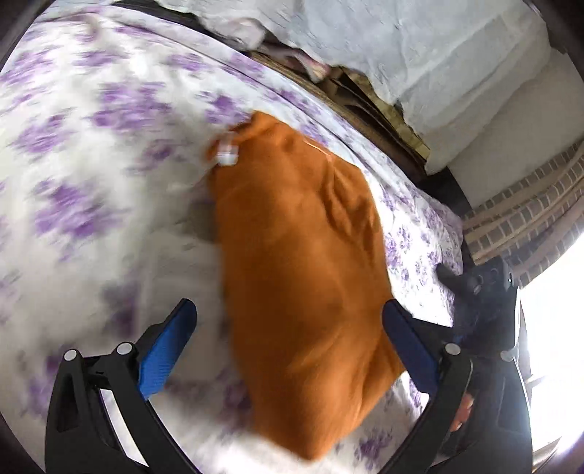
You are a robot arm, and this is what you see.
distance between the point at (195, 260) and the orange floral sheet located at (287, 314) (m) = Not found
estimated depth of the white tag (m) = 0.117
